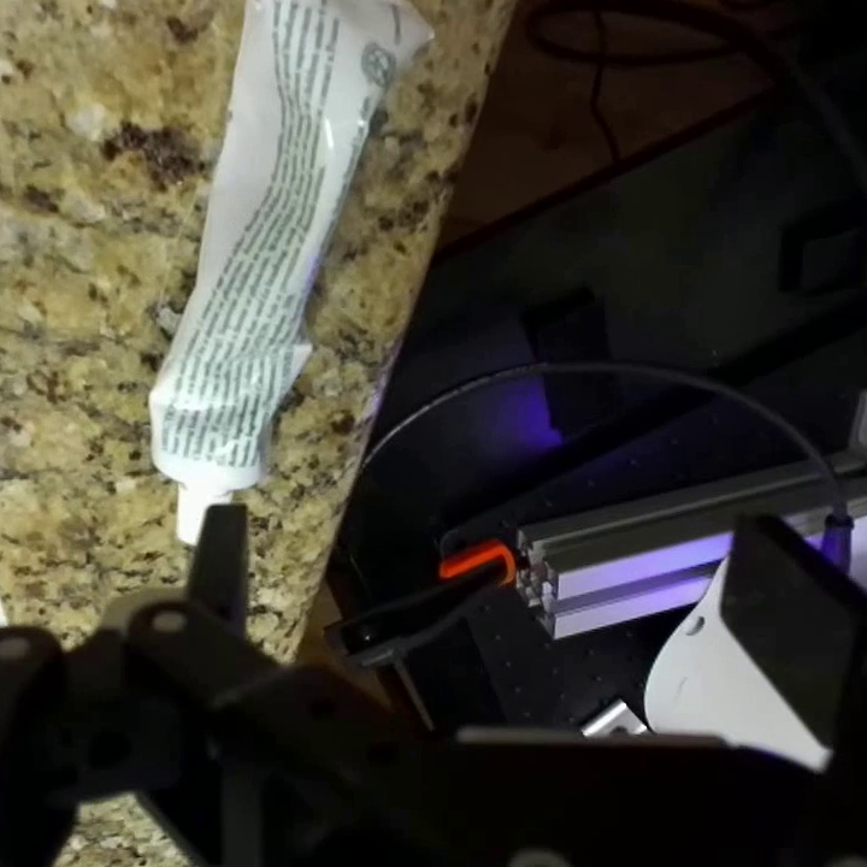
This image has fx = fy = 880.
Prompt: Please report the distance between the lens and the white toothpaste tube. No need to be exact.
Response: 20 centimetres

